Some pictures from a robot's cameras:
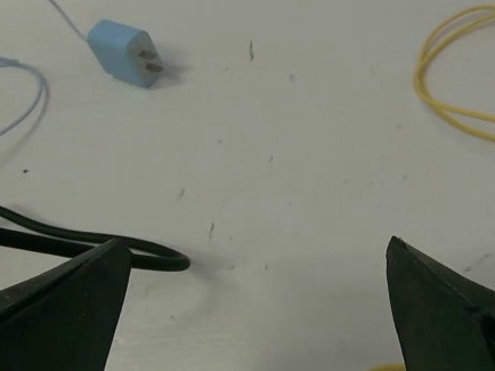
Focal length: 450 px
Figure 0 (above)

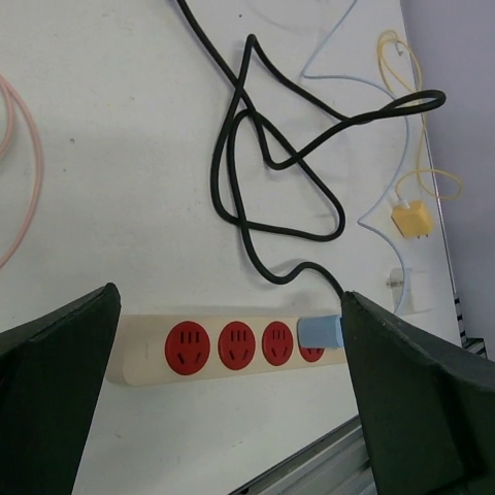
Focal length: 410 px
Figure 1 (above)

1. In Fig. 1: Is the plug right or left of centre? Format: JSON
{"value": "right"}
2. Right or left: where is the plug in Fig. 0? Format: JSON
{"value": "left"}
